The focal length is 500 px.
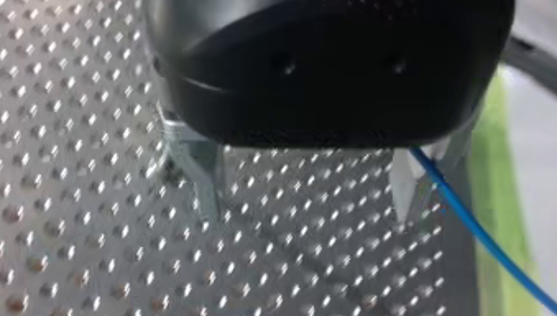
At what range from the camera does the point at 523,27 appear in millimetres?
592

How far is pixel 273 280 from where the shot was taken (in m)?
0.279

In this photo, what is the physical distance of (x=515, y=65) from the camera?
21.54 inches

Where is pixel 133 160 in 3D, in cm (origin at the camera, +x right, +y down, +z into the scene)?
(-8.3, 0.1, 28.7)

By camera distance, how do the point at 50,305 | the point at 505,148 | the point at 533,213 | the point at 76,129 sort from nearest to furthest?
the point at 50,305, the point at 76,129, the point at 533,213, the point at 505,148

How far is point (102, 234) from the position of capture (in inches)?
10.03

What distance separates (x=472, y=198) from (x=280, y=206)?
16.8 cm

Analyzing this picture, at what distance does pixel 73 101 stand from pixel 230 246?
12.5 centimetres

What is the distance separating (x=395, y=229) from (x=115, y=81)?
0.206 m

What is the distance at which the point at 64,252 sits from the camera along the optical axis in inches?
9.53

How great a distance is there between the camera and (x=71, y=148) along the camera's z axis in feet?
0.902

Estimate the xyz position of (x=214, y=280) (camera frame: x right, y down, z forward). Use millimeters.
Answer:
(-35, 66, 265)

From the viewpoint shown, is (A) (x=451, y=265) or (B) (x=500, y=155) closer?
(A) (x=451, y=265)

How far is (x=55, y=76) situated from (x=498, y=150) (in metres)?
0.352

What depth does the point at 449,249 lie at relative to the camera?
34.8 cm

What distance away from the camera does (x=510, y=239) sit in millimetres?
378

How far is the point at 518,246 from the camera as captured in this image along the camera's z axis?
0.377 metres

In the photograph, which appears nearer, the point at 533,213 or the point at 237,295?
the point at 237,295

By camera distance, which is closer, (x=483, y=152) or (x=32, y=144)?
(x=32, y=144)

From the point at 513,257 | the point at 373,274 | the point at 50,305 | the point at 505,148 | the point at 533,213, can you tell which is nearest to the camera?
the point at 50,305

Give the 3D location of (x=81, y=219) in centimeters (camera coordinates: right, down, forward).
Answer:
(-10.1, 3.2, 25.4)

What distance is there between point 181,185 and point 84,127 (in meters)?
0.064

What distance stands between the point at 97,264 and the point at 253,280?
83 mm
